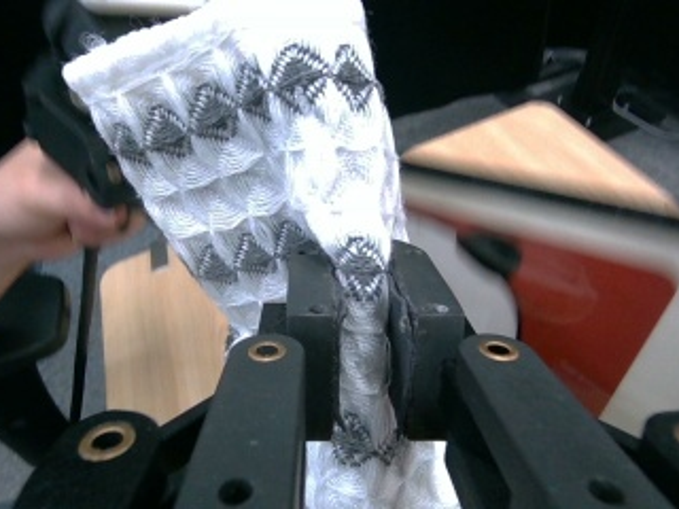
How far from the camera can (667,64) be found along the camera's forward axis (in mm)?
1278

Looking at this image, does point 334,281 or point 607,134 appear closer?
point 334,281

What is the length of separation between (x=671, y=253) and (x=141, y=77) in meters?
0.130

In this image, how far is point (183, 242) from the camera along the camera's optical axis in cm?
9.9

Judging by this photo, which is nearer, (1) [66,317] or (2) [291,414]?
(2) [291,414]

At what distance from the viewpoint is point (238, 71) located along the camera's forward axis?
84 mm

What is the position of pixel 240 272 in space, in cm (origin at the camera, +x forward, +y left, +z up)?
(10.5, 2.3, -0.4)

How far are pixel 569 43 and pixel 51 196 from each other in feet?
5.469

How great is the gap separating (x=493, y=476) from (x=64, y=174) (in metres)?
0.217

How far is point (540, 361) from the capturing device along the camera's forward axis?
0.068 m

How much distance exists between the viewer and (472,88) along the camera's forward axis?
4.657 feet

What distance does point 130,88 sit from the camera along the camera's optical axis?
8.4 centimetres

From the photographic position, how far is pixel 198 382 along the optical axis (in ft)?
1.412

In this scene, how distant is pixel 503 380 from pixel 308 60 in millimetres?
61

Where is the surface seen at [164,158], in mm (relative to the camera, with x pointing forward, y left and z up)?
(90, 35, 19)

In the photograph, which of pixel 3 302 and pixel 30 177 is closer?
pixel 30 177

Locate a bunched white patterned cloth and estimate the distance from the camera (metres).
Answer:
(238, 136), 0.090 metres

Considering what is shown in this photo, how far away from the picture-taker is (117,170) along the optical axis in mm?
190
